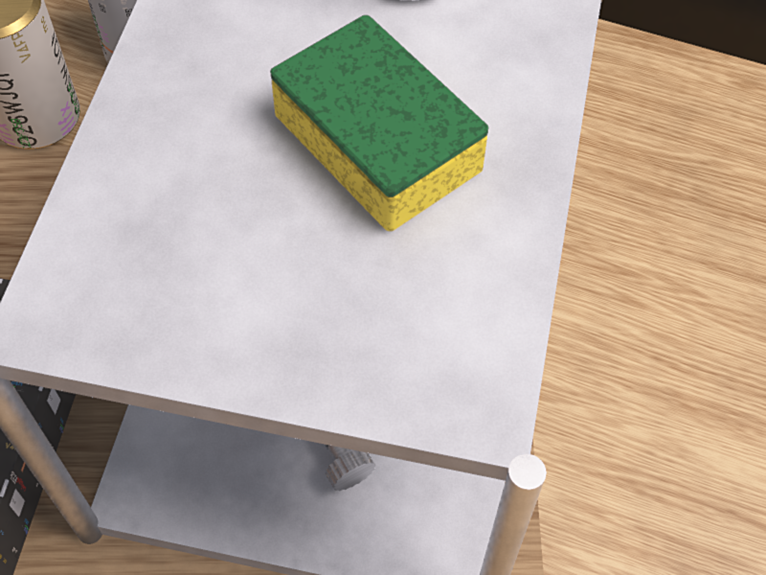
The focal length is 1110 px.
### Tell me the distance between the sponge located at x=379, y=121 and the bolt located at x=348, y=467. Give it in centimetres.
Roughly 23.4 cm

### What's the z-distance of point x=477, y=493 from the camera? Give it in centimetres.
Roughly 67.6 cm

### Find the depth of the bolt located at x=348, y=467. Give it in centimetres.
Roughly 65.3 cm

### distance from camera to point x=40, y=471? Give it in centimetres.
Roughly 57.2 cm

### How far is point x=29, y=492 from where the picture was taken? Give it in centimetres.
Roughly 66.7 cm

